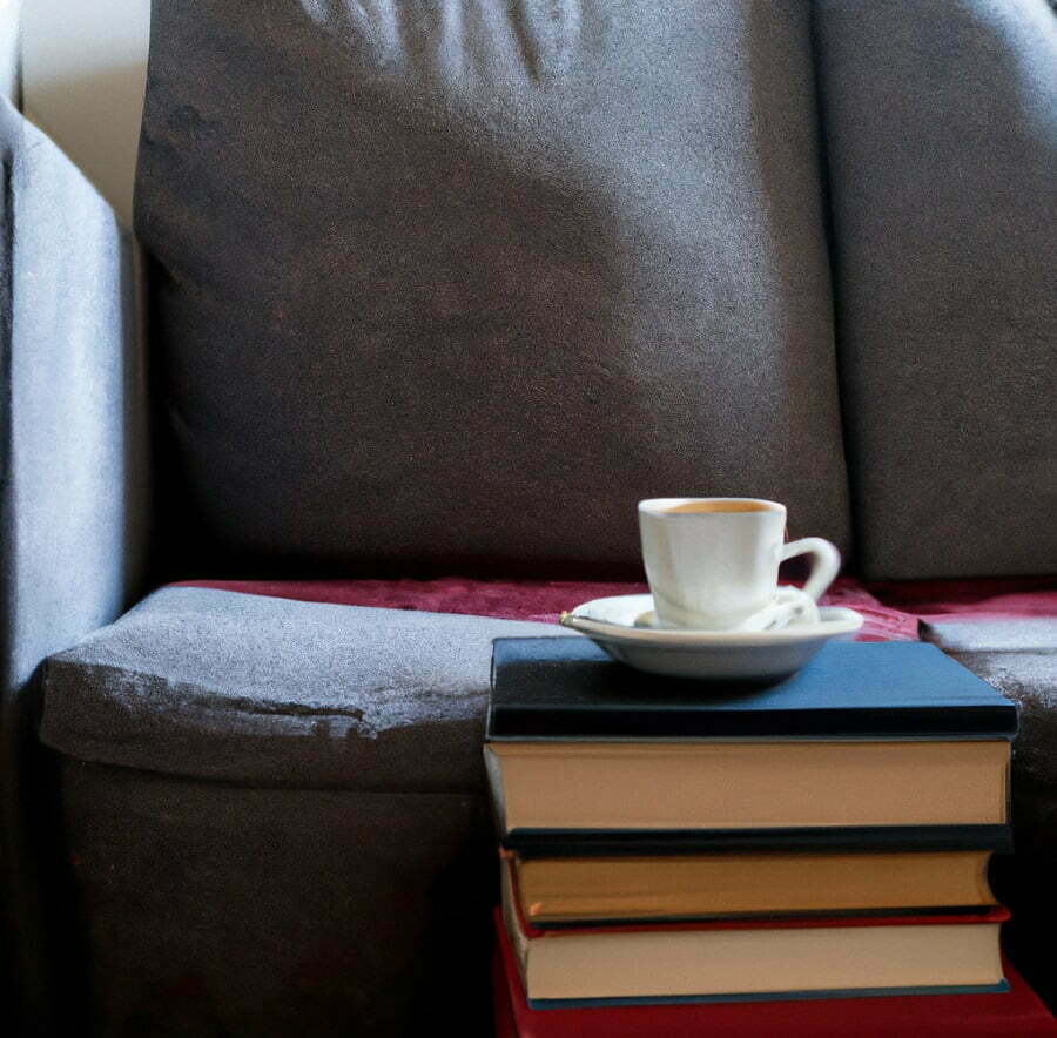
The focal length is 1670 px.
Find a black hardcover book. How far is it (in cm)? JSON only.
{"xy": [749, 713], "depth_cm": 71.8}
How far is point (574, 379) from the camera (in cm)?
113.0
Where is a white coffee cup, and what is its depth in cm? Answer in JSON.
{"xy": [726, 564], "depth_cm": 76.4}
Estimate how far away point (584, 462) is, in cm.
113.5
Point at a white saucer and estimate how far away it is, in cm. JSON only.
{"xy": [705, 644], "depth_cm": 71.7}
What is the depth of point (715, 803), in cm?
73.5
